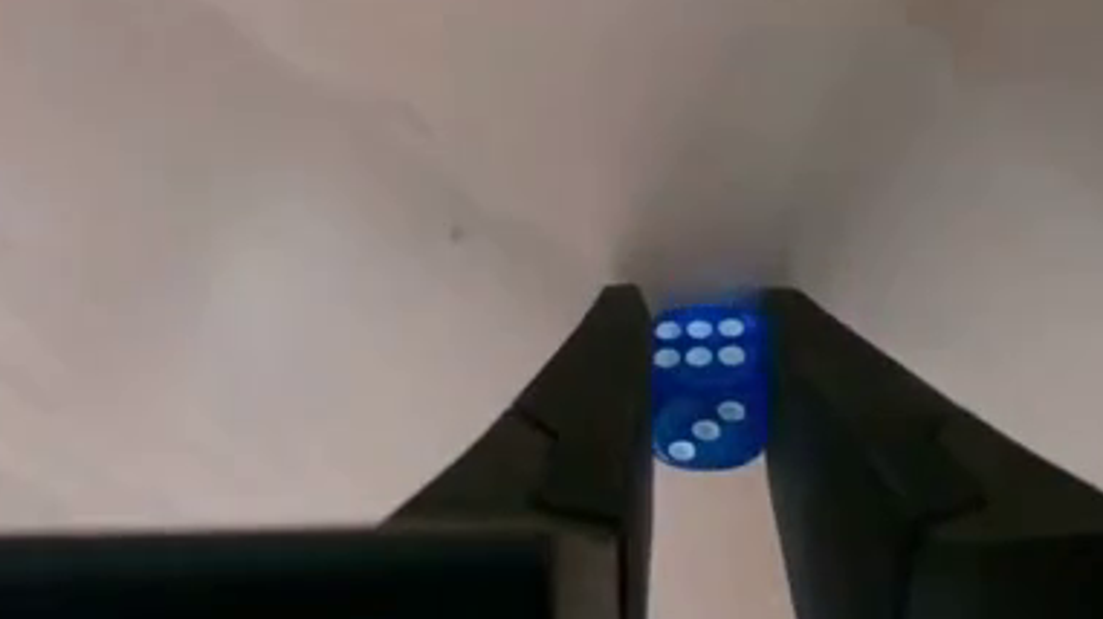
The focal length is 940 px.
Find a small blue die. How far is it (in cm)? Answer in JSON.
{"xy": [707, 336], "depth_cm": 10.1}
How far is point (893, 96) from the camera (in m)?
0.093
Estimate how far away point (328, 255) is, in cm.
11.1
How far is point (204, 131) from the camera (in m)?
0.103
